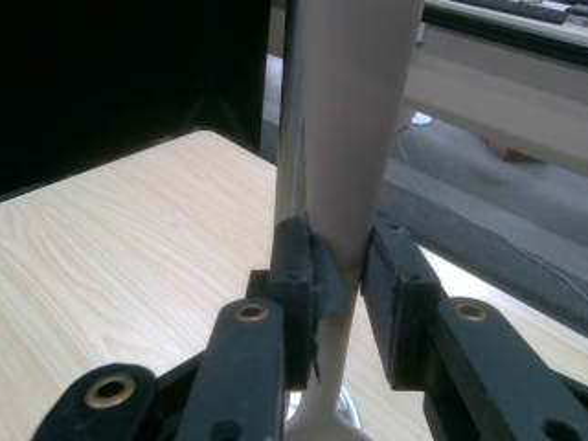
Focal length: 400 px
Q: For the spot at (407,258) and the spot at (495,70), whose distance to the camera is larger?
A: the spot at (495,70)
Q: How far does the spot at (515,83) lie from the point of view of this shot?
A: roughly 57.7 inches
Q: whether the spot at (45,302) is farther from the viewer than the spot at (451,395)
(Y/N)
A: Y
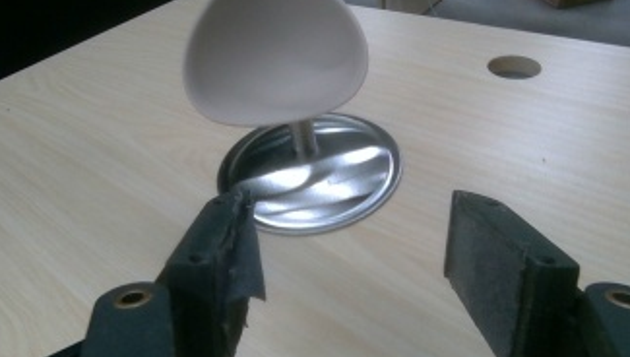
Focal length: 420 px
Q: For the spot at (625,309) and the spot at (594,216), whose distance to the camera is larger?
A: the spot at (594,216)
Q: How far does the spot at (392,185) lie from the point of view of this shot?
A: roughly 12.2 inches
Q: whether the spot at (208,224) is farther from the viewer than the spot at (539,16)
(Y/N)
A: N
